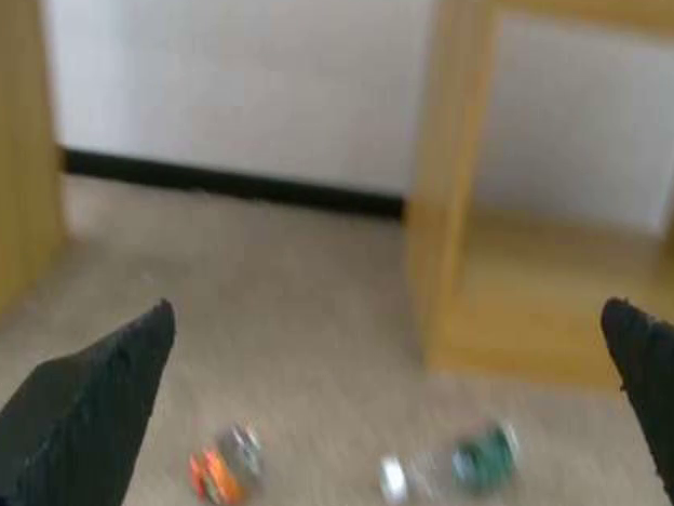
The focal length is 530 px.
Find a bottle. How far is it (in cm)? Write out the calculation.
Position in the image: (483, 461)
Edge pixels: (383, 492), (519, 450)
Span in pixels = √((519 − 383)² + (492 − 450)²) = 142 px
True span ≈ 15.9 cm
Depth = focal length × true span / span in pixels = 530 × 15.9 / 142 = 59.3 cm
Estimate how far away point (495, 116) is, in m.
1.131
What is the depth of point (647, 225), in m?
1.211
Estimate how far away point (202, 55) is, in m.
1.100
